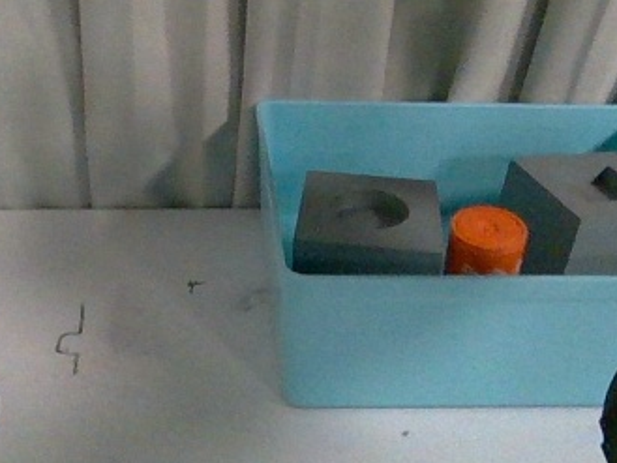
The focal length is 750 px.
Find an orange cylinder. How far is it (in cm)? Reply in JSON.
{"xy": [488, 237], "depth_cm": 45.1}
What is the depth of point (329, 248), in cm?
44.5
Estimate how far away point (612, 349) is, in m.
0.42
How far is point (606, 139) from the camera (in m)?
0.60
